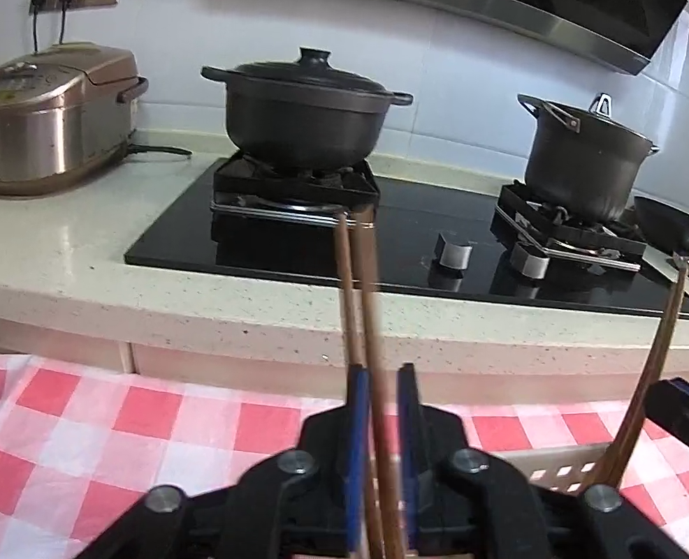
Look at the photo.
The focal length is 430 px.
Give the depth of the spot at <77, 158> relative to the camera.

Looks like 54 centimeters.

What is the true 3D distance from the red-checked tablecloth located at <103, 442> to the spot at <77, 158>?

About 43 centimeters.

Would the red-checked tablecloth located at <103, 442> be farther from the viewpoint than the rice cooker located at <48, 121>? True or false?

false

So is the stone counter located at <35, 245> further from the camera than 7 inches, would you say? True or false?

true

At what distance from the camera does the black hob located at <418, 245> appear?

I'd say 54 centimeters.

